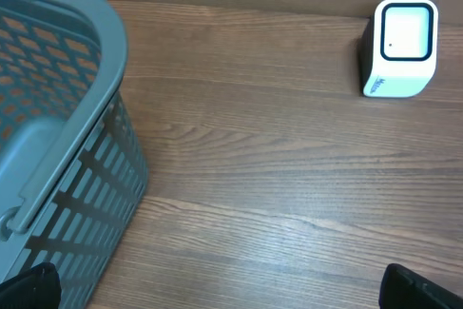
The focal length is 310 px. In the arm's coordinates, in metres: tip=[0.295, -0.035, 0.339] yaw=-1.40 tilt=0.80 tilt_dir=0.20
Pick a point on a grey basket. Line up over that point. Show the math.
Grey basket: at (35, 51)
Spot straight below the gripper: (221, 281)
Error right in the image ≈ -0.192 m
Error up in the image ≈ 0.223 m
Image right, in the arm's axes = (cos(yaw), sin(yaw)) = (cos(-1.40), sin(-1.40)) = (0.170, -0.985)
Image up, in the arm's axes = (-sin(yaw), cos(yaw)) = (0.985, 0.170)
Move = error right * image right + error up * image up = -0.192 * (0.170, -0.985) + 0.223 * (0.985, 0.170) = (0.187, 0.227) m
New position = tip + move = (0.295, -0.035) + (0.187, 0.227) = (0.482, 0.192) m
Length of the move = sqrt(0.187^2 + 0.227^2) = 0.294 m
Lined up already (within 0.02 m)? 0.294 >= 0.02, so no
